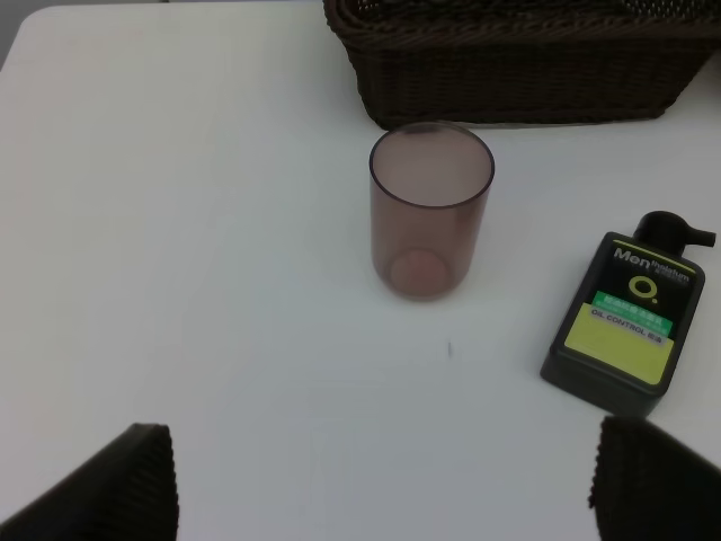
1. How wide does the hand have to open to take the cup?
6.4 cm
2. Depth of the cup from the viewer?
36.7 cm
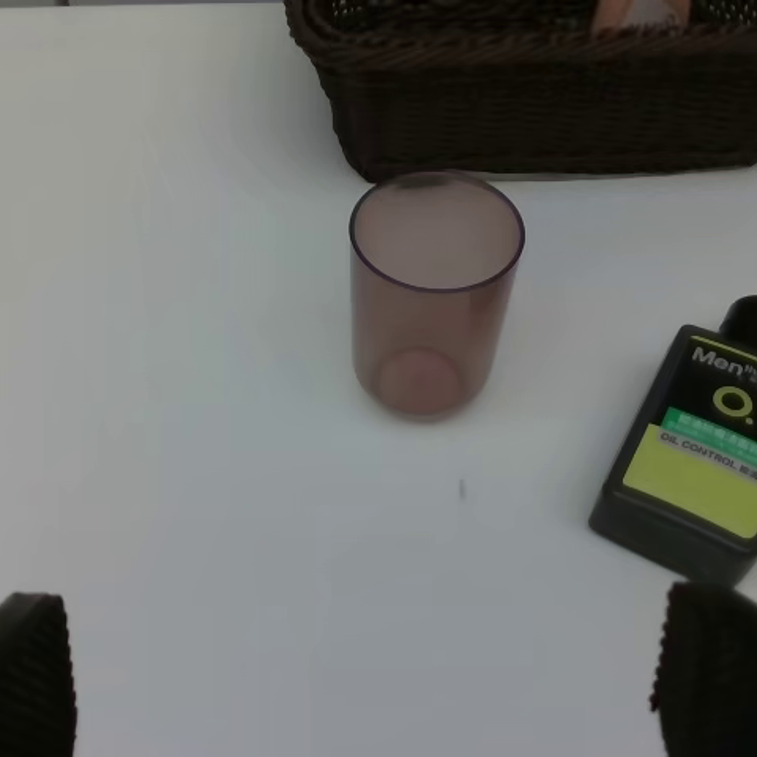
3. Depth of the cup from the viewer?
36.4 cm
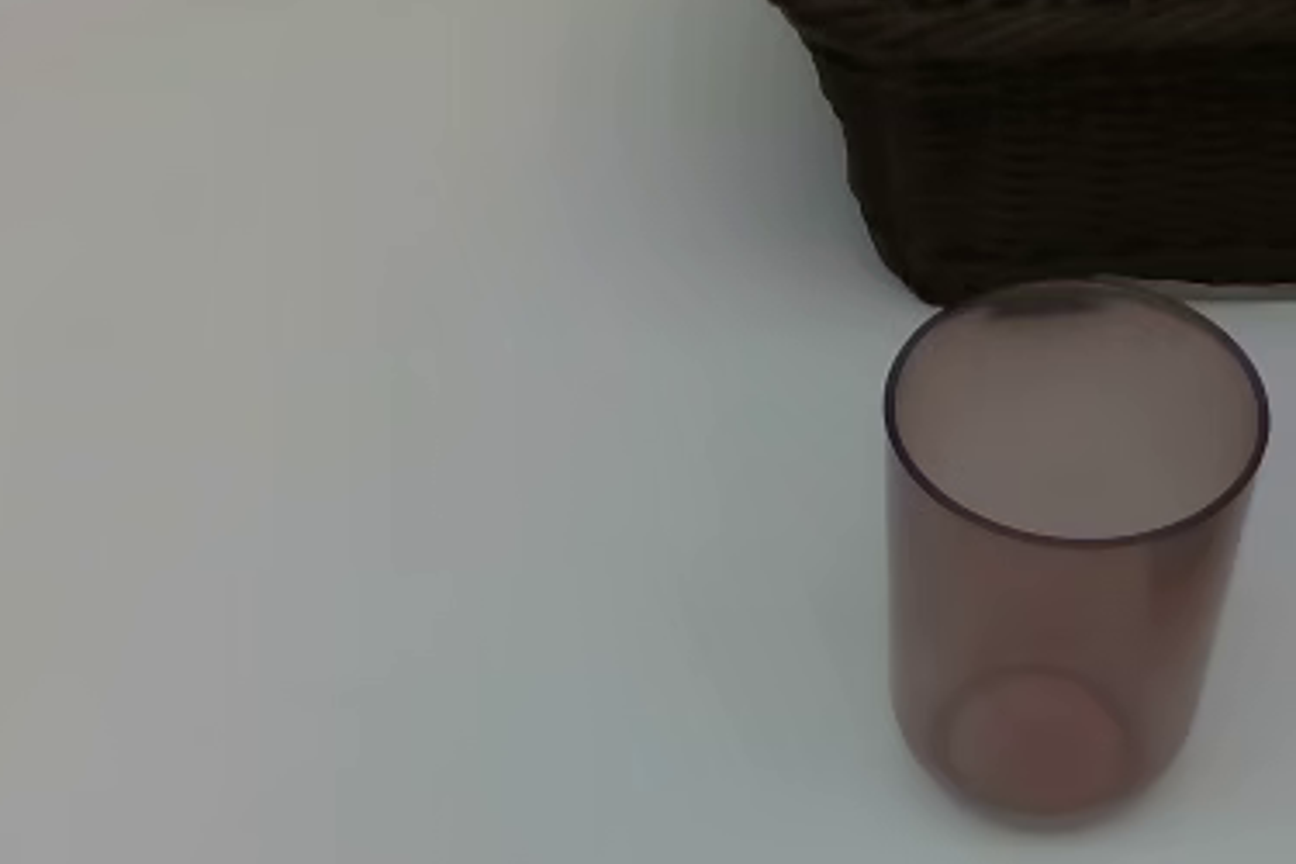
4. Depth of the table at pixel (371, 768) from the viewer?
46.2 cm
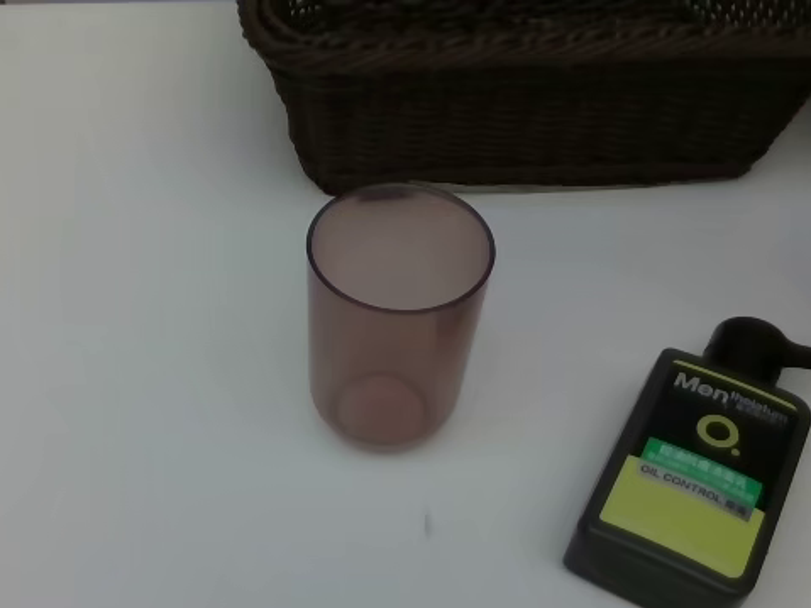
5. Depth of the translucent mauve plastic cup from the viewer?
36.5 cm
